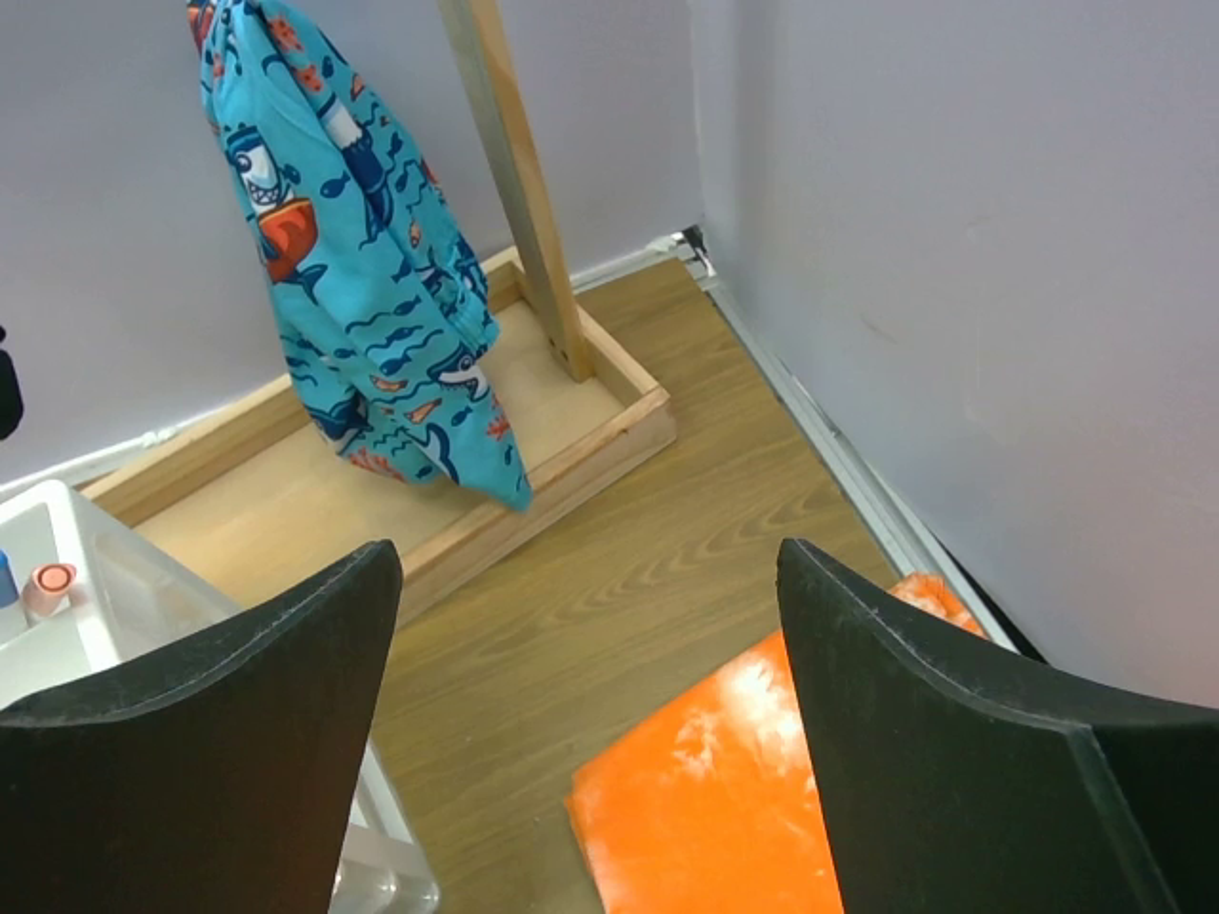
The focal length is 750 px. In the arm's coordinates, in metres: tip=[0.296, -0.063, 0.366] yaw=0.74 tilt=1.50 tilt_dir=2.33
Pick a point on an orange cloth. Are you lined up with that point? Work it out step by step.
Orange cloth: pixel (696, 814)
Where the gripper would land if it went straight down: (693, 839)
Offset right in the picture: about 0.002 m
Offset up in the picture: about 0.013 m
Picture right, in the arm's axes = (cos(yaw), sin(yaw)) = (cos(0.74), sin(0.74)) = (0.738, 0.674)
Picture up, in the arm's axes = (-sin(yaw), cos(yaw)) = (-0.674, 0.738)
Move = offset right * picture right + offset up * picture up = 0.002 * (0.738, 0.674) + 0.013 * (-0.674, 0.738) = (-0.007, 0.011) m
New position = tip + move = (0.296, -0.063) + (-0.007, 0.011) = (0.289, -0.052) m
Distance to move = sqrt((-0.007)^2 + 0.011^2) = 0.013 m
Lined up (within 0.02 m)? 0.013 < 0.02, so yes
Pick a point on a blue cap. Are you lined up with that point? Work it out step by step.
Blue cap: pixel (10, 595)
Where the gripper would land if it went straight down: (693, 839)
Offset right in the picture: about -0.214 m
Offset up in the picture: about 0.041 m
Picture right, in the arm's axes = (cos(yaw), sin(yaw)) = (cos(0.74), sin(0.74)) = (0.738, 0.674)
Picture up, in the arm's axes = (-sin(yaw), cos(yaw)) = (-0.674, 0.738)
Move = offset right * picture right + offset up * picture up = -0.214 * (0.738, 0.674) + 0.041 * (-0.674, 0.738) = (-0.186, -0.114) m
New position = tip + move = (0.296, -0.063) + (-0.186, -0.114) = (0.110, -0.177) m
Distance to move = sqrt((-0.186)^2 + (-0.114)^2) = 0.218 m
Lined up (within 0.02 m)? 0.218 >= 0.02, so no
